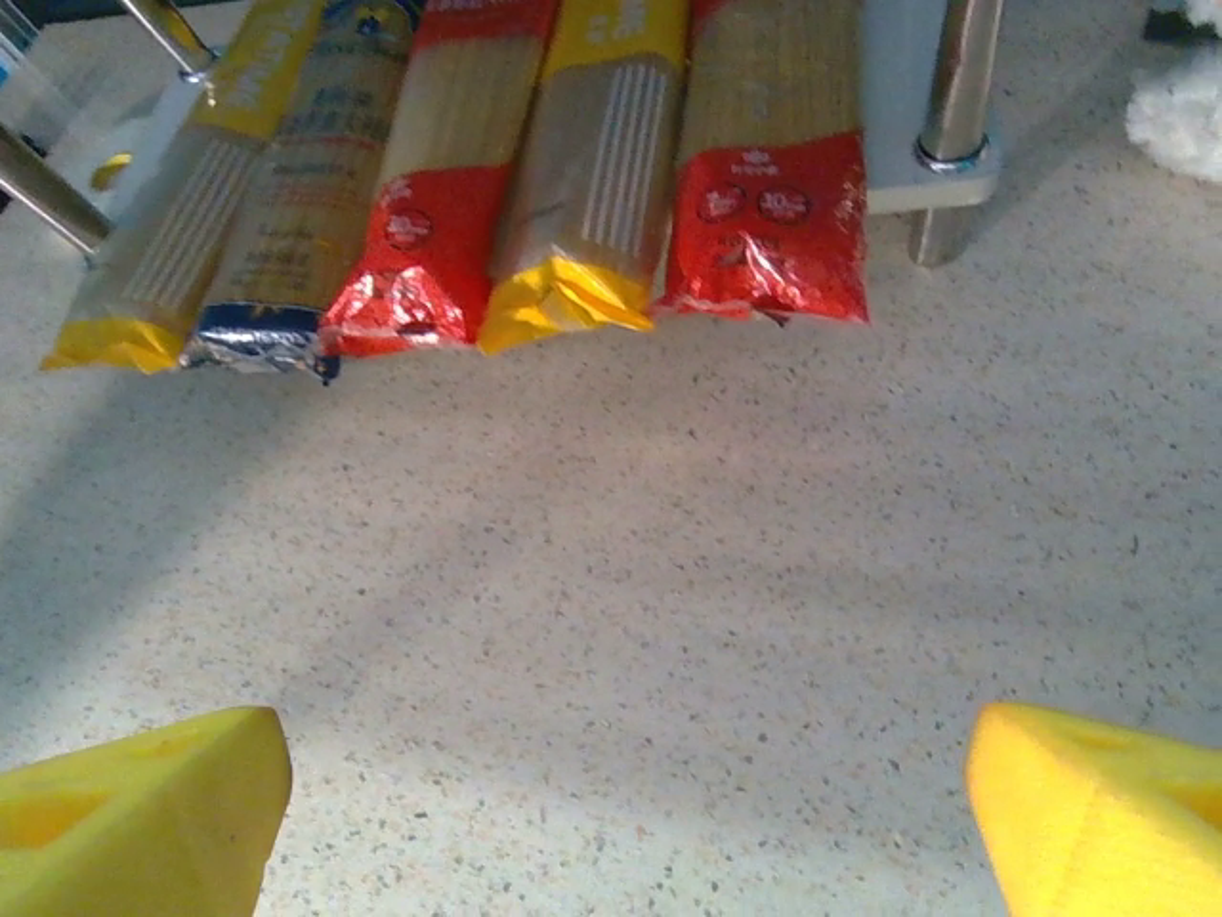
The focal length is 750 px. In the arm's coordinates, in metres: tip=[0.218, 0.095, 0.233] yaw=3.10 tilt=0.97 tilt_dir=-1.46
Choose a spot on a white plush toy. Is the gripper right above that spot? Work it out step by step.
White plush toy: at (1177, 106)
Going straight down, the gripper lands at: (751, 825)
Offset right in the picture ≈ 0.223 m
Offset up in the picture ≈ 0.289 m
Picture right, in the arm's axes = (cos(yaw), sin(yaw)) = (cos(3.10), sin(3.10)) = (-0.999, 0.042)
Picture up, in the arm's axes = (-sin(yaw), cos(yaw)) = (-0.042, -0.999)
Move = offset right × picture right + offset up × picture up = 0.223 × (-0.999, 0.042) + 0.289 × (-0.042, -0.999) = (-0.235, -0.279) m
Goal = tip + move = (0.218, 0.095) + (-0.235, -0.279) = (-0.017, -0.184) m
Distance to move = √((-0.235)² + (-0.279)²) = 0.365 m
Lined up (within 0.02 m)? 0.365 ≥ 0.02, so no
